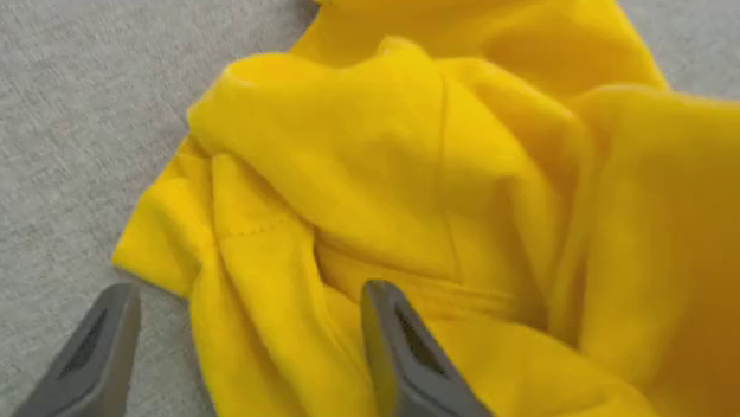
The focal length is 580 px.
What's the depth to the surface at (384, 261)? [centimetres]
12.2

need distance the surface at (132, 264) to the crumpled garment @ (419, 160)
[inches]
2.5

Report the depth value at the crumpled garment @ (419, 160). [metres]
0.120

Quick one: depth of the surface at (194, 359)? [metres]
0.119

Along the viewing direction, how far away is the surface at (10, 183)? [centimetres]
12.1

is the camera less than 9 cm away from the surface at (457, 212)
no

